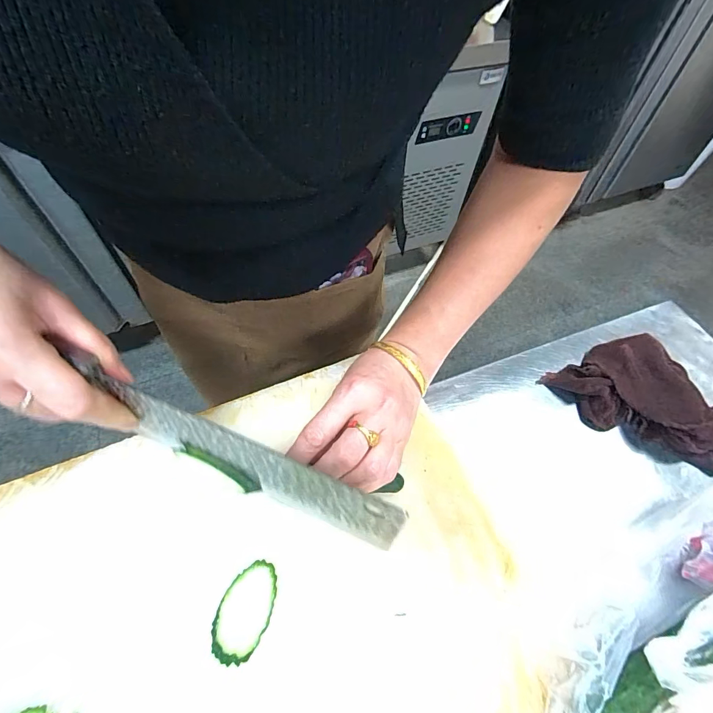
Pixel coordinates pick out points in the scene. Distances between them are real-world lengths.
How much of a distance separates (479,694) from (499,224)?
32.0 centimetres

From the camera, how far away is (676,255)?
67.25 inches

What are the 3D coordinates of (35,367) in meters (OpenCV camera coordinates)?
(-0.152, 0.005, 0.181)

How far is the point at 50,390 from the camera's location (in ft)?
0.615

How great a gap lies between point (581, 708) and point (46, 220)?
42.30 inches

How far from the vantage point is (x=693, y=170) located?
5.964ft

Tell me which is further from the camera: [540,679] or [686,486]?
[686,486]

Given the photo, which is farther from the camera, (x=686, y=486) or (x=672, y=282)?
(x=672, y=282)

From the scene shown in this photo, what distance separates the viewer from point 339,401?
256mm

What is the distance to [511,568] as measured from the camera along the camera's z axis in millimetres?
276

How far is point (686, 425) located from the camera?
1.054 feet

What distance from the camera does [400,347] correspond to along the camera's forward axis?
1.015 ft

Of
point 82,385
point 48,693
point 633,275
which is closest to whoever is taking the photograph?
point 82,385

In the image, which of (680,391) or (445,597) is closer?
(445,597)

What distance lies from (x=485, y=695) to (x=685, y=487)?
0.813 ft

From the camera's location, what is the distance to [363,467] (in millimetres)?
241

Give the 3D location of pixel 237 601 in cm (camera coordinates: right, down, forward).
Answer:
(-7.8, 16.1, 25.2)

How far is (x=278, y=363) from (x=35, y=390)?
0.358 m

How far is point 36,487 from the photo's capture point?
0.937 feet

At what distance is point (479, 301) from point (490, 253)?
3.9cm

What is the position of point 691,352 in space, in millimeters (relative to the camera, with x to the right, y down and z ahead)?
(372, -4, 427)

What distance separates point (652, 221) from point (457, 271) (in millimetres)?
2051

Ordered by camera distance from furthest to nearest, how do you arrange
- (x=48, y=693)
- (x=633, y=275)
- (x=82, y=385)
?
(x=633, y=275), (x=48, y=693), (x=82, y=385)
